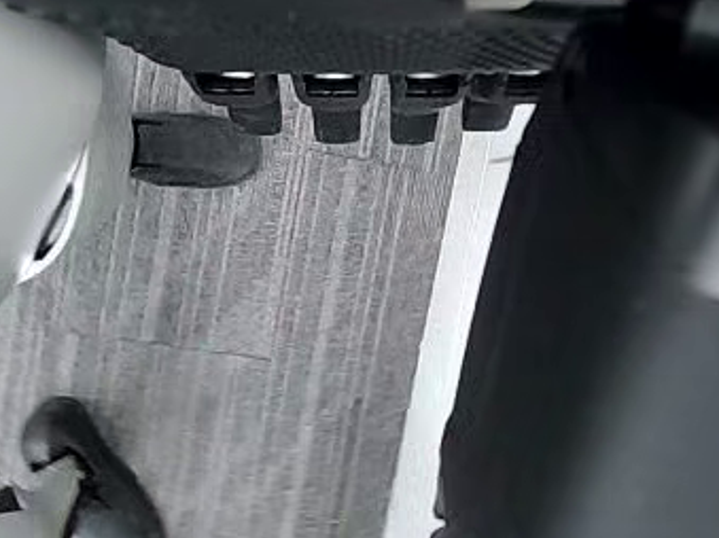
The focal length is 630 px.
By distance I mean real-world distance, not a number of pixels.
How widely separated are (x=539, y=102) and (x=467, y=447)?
3.8 centimetres

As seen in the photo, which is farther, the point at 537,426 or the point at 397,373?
the point at 397,373

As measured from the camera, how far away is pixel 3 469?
23.95 inches

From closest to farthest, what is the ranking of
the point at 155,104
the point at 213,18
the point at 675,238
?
the point at 675,238
the point at 213,18
the point at 155,104

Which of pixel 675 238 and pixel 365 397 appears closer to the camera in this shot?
pixel 675 238

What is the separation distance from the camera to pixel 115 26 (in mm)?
72

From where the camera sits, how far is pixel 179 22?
0.070 m

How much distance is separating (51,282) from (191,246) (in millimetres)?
130

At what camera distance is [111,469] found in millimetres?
602

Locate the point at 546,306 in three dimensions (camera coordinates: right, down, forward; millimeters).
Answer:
(17, 3, 57)

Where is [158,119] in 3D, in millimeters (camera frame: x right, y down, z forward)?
(-181, -135, 565)

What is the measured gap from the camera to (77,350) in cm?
59.8

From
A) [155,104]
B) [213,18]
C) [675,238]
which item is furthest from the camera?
[155,104]

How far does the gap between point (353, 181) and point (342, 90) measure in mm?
484

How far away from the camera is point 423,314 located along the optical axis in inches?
24.53

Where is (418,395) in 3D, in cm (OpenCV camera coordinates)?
(5.8, 12.1, 61.3)

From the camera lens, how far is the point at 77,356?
1.964ft

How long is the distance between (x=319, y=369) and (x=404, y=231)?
0.158 metres

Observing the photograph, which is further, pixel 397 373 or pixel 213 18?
pixel 397 373

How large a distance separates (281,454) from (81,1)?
60.9 centimetres

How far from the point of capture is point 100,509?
59.1 centimetres

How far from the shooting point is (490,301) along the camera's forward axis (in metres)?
0.069

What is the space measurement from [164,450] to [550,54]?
2.026 feet
